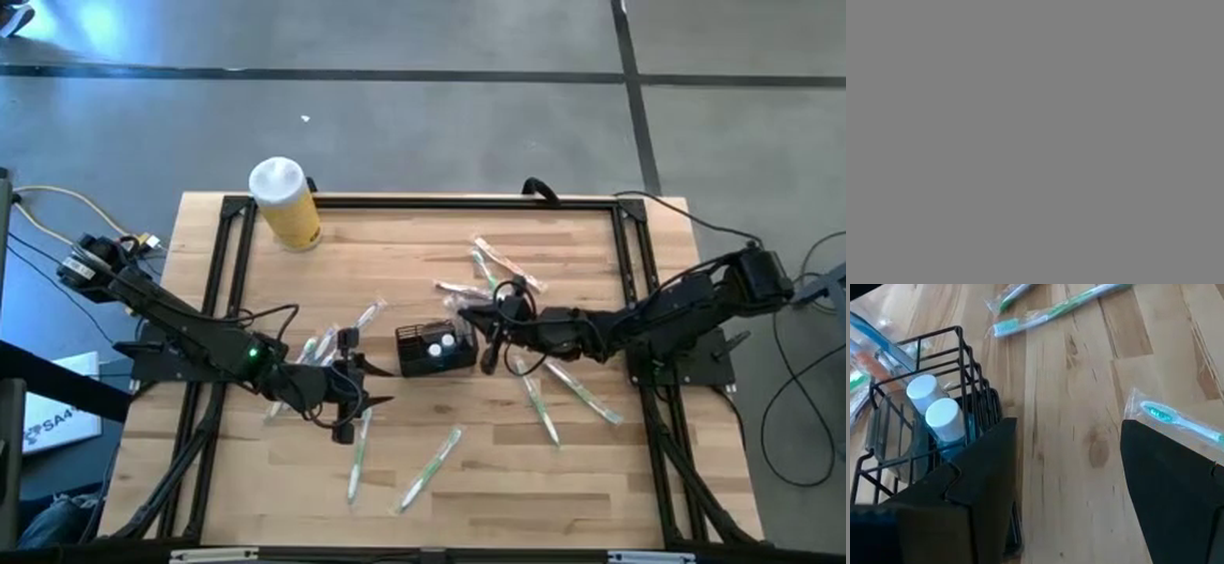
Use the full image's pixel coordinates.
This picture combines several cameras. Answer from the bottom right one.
Prompt: Find the distance between the blue-and-white tube located at 937,418 and the camera.
A: 65.3 centimetres
B: 37.8 centimetres
C: 21.9 centimetres
Response: C

Prompt: Should the TCP slide left or right to align with the blue-and-white tube located at 937,418?
A: right
B: left
Response: B

